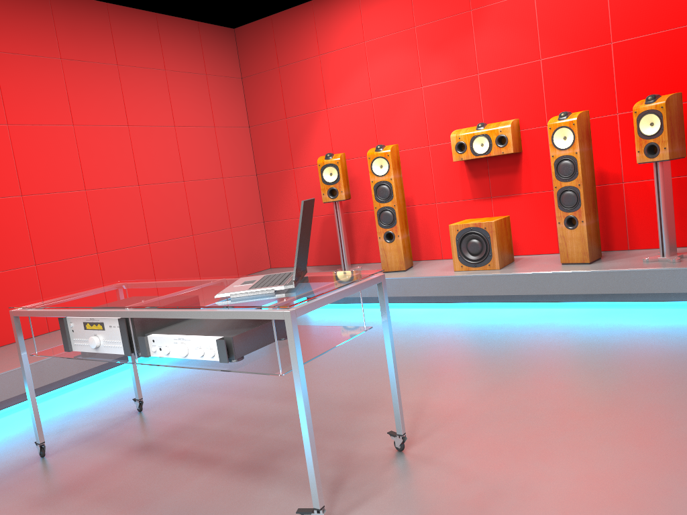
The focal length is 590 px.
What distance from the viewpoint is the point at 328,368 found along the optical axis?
337 centimetres

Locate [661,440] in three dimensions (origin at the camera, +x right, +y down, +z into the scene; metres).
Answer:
(1.08, 0.63, 2.03)

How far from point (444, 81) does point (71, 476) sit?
3984mm

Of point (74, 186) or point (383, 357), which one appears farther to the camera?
point (74, 186)

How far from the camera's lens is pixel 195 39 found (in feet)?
18.5

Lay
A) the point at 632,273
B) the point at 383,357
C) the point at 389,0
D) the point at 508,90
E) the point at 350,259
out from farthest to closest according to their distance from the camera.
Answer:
the point at 350,259 > the point at 389,0 > the point at 508,90 > the point at 632,273 > the point at 383,357

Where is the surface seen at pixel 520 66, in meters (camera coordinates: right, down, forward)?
(1.37, -1.48, 4.61)

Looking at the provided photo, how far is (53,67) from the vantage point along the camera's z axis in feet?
14.6

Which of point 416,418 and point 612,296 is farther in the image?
point 612,296

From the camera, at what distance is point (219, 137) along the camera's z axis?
230 inches

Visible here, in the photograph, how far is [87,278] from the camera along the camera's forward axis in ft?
15.1

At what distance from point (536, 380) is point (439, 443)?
0.74 m

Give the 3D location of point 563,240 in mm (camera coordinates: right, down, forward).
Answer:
(1537, -120, 4162)

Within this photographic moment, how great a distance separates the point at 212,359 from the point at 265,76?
4567mm

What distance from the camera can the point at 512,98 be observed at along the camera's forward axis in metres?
4.69

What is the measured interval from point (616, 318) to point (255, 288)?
8.31 ft

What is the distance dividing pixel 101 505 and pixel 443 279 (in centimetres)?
289

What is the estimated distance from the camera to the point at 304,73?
5713 millimetres

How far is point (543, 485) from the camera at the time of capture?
1851 millimetres

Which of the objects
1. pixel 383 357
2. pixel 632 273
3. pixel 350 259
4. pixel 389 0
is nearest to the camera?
pixel 383 357

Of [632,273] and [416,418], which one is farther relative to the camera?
[632,273]

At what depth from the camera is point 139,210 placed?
16.5ft

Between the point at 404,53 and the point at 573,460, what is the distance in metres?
3.98
